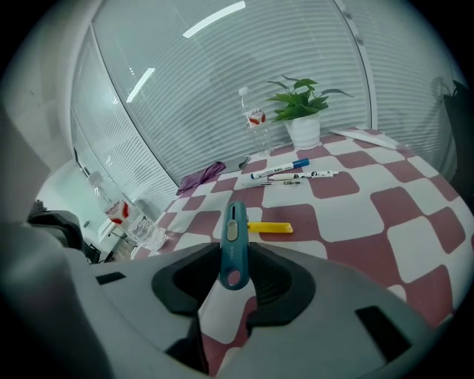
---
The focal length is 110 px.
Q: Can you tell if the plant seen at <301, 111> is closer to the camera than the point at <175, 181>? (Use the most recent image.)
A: yes
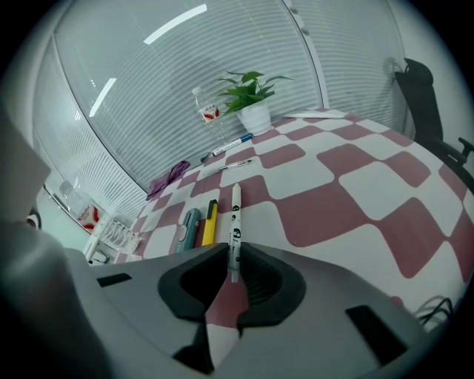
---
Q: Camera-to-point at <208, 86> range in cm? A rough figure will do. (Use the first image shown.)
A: The point at <208, 86> sits about 34 centimeters away.
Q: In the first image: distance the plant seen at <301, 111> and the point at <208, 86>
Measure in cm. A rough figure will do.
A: It's about 36 centimeters.
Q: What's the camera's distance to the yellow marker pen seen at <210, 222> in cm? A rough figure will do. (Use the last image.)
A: I'd say 15 centimeters.
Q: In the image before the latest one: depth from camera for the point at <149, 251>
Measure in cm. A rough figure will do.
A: About 23 centimeters from the camera.
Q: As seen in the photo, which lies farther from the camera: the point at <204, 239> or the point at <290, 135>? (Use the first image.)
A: That's the point at <290, 135>.
